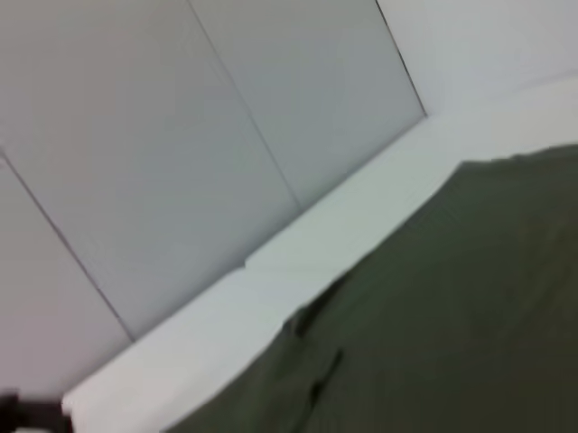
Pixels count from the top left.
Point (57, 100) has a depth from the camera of eighty centimetres.
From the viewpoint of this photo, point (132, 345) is eighty-three centimetres away.
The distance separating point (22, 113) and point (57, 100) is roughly five centimetres.
